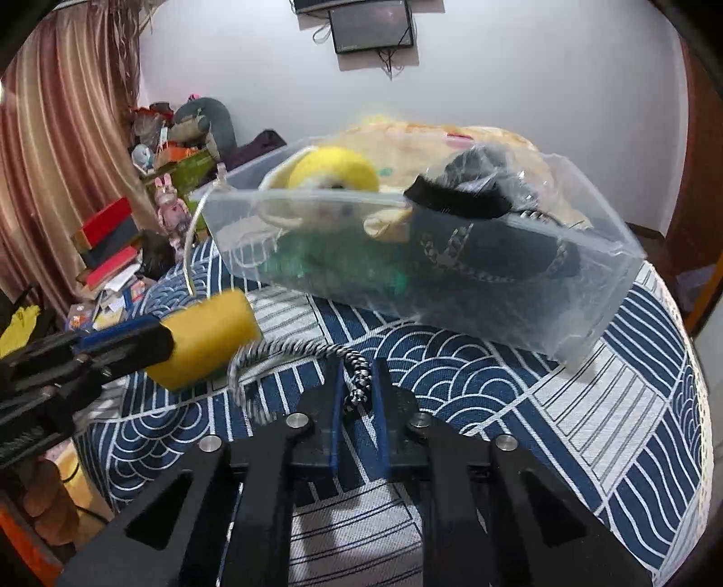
The bin at <588, 289> and the sponge at <206, 337> are 17.3 cm apart.
The photo places the sponge at <206, 337> at a depth of 12.3 cm.
The surface at <310, 349> is at a depth of 14.8 cm.
Of the two, the surface at <122, 253> and the bin at <588, 289>, the farther is the surface at <122, 253>.
From the surface at <469, 445> to the surface at <304, 488> it is 6.8 cm.
In this image, the depth of the surface at <175, 146> is roughly 118.2 cm.
The camera sees the surface at <246, 243> at a depth of 17.0 cm.
In this image, the depth of the surface at <469, 445> is roughly 6.8 cm.
